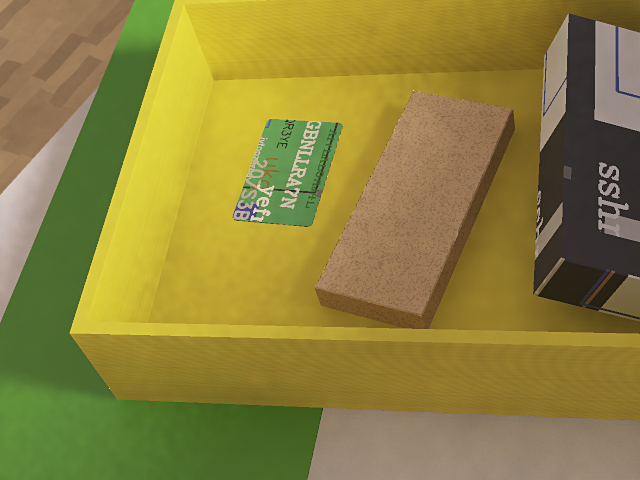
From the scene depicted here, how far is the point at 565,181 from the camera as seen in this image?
1.956ft

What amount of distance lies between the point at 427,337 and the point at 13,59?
4.723 ft

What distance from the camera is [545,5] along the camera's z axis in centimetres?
69.9

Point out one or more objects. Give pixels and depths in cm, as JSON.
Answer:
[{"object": "box", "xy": [417, 211], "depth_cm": 66.9}]

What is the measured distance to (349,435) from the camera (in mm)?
619

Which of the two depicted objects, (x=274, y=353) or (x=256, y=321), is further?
(x=256, y=321)

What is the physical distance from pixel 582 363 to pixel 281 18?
32.0cm

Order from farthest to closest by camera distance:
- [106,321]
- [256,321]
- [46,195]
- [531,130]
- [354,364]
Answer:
[46,195], [531,130], [256,321], [106,321], [354,364]

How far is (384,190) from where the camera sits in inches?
26.91

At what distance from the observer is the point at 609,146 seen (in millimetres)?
617

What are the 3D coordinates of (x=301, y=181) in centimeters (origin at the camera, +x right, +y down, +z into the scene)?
(-1.2, -3.8, 72.7)

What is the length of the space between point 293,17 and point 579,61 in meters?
0.19

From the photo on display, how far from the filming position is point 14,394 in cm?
67.9

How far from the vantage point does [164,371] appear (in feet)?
2.04

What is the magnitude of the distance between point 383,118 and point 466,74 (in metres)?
0.06

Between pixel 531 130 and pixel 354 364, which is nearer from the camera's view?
pixel 354 364

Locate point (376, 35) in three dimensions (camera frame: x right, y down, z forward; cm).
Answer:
(3.7, -13.4, 74.1)

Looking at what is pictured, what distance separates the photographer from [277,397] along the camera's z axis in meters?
0.63
